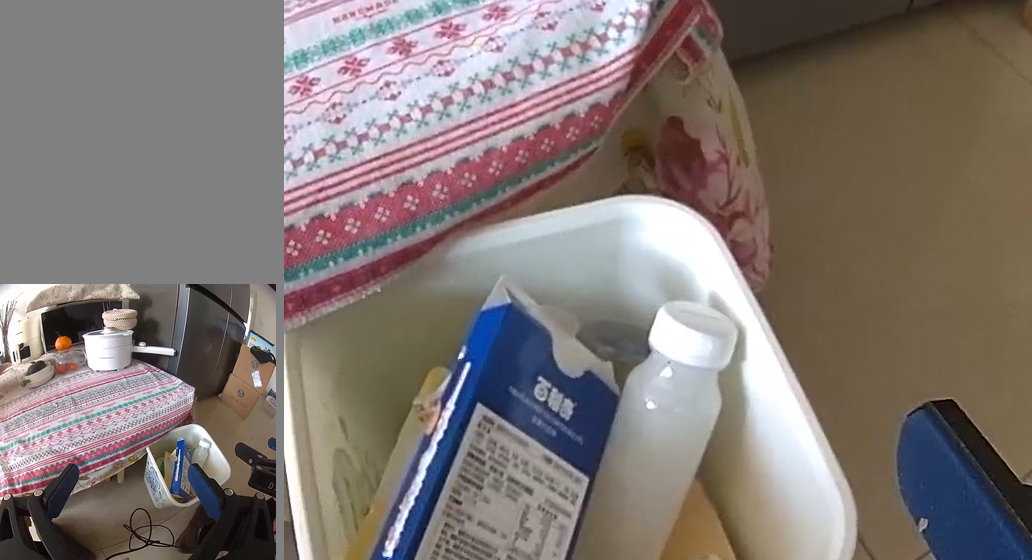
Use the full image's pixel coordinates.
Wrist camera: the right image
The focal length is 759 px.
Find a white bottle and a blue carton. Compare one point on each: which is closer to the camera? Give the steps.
White bottle: pixel (661, 445), depth ≈ 35.3 cm
Blue carton: pixel (489, 487), depth ≈ 30.3 cm
Depths: 30.3 < 35.3
Closer to the camera: blue carton
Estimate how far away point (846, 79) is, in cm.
88.5
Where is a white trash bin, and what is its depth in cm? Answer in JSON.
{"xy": [802, 476], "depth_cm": 31.4}
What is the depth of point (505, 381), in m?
0.33
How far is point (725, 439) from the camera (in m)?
0.38
